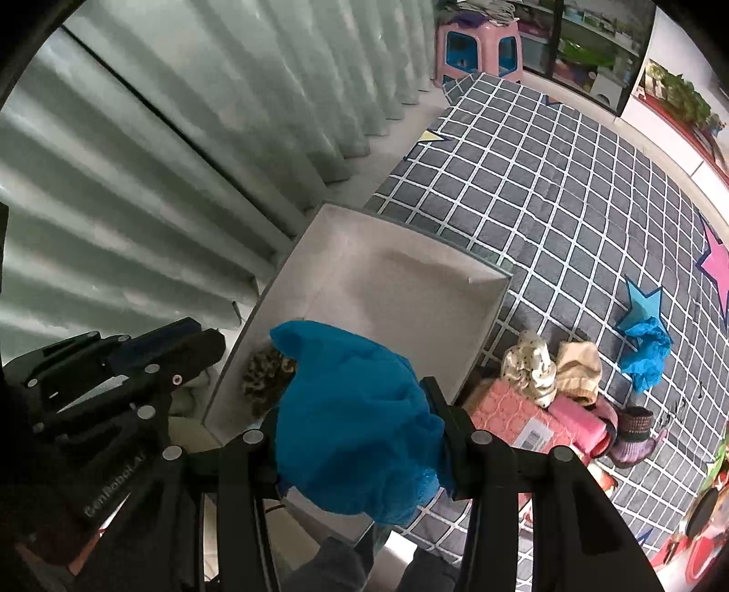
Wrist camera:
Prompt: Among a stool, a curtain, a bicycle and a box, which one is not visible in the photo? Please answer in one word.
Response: Bicycle

Prompt: From the camera's point of view, is the spot at (547,463) or the spot at (308,271) farther away?
Response: The spot at (308,271), it's more distant.

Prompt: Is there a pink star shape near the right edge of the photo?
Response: Yes, a pink star shape is visible near the right edge.

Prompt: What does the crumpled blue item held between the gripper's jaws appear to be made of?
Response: Thin, soft fabric

Prompt: What's the depth of the spot at (352,344) in this frame?
Response: I'd say 9.3 centimetres.

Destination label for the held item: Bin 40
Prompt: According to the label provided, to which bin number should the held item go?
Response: Bin 40

Prompt: Which of the spot at (372,475) and the spot at (399,138) is at the greater distance from the camera?
Response: Farther: the spot at (399,138)

Prompt: Camera-to-checked mat near (546,181) range?
Response: It's 31.5 centimetres away.

